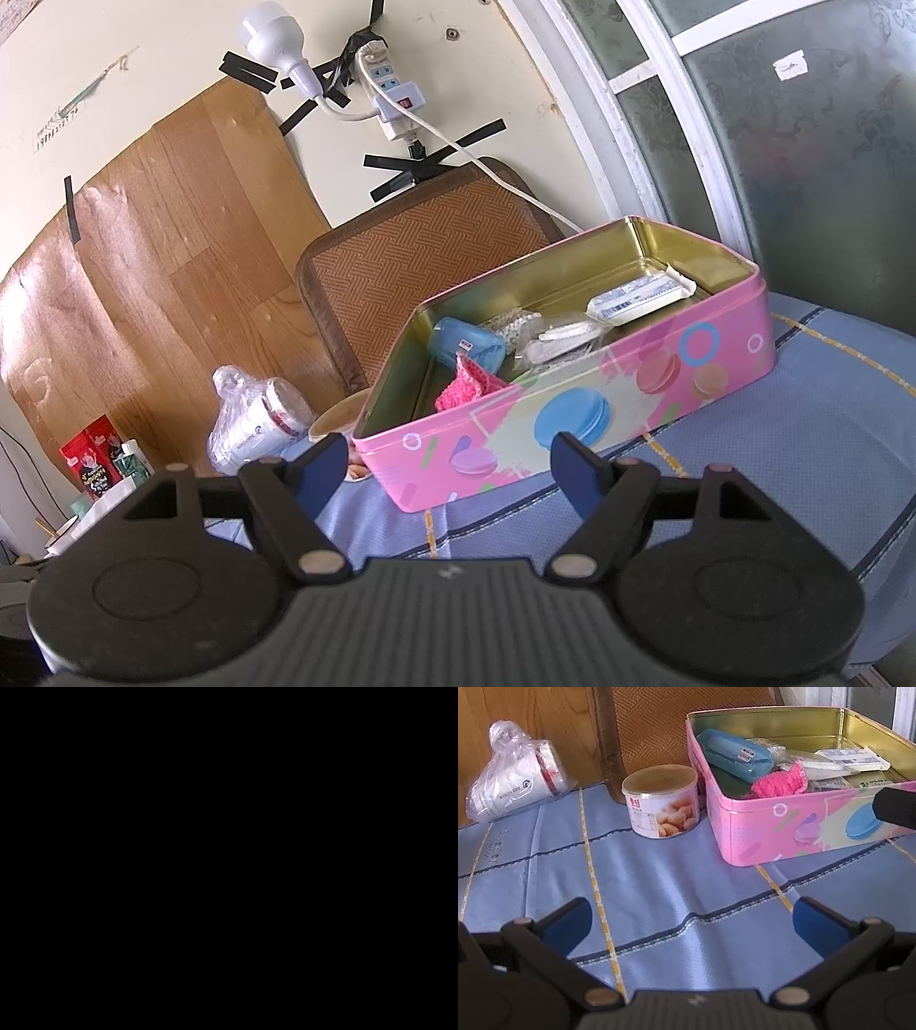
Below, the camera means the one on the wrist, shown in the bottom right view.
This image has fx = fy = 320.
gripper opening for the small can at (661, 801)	8 cm
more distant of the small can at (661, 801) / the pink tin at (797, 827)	the small can
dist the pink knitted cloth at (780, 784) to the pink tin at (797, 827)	6 cm
